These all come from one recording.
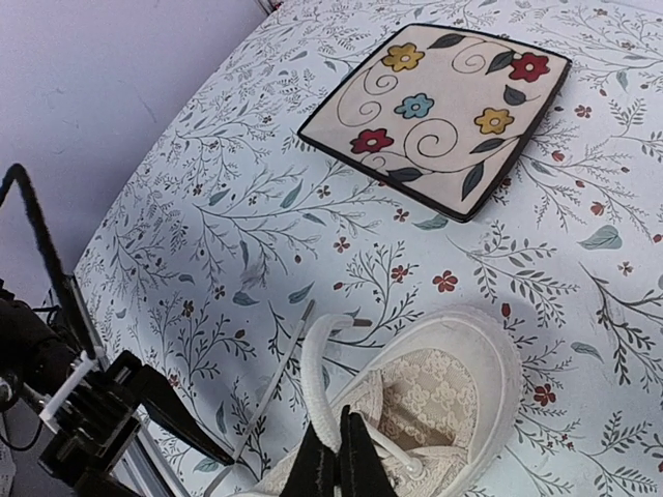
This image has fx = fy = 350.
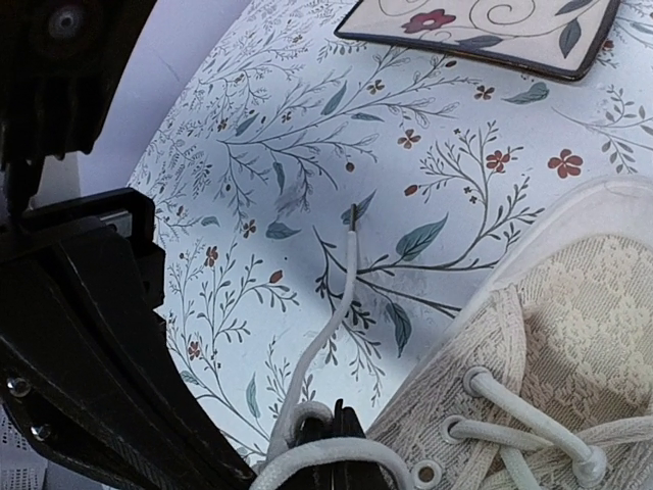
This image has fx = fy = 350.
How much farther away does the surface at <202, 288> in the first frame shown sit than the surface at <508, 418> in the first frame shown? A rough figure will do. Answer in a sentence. Compared with the surface at <508, 418> in the first frame shown, the surface at <202, 288> in the first frame shown is farther from the lens by 8 in.
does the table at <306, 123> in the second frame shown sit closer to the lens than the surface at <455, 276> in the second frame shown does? no
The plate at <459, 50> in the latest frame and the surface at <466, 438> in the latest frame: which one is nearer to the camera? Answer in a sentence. When the plate at <459, 50> in the latest frame and the surface at <466, 438> in the latest frame are compared by distance to the camera, the closer is the surface at <466, 438> in the latest frame.
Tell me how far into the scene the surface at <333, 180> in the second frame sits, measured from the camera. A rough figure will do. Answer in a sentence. From the lens, the surface at <333, 180> in the second frame is about 9 in away.
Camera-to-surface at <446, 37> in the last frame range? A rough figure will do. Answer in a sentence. The surface at <446, 37> in the last frame lies at roughly 7 in from the camera.
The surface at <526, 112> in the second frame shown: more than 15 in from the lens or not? no
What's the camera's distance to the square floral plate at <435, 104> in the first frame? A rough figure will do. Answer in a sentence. The depth of the square floral plate at <435, 104> in the first frame is 12 in.
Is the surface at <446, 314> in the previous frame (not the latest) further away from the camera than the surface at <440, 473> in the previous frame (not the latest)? yes
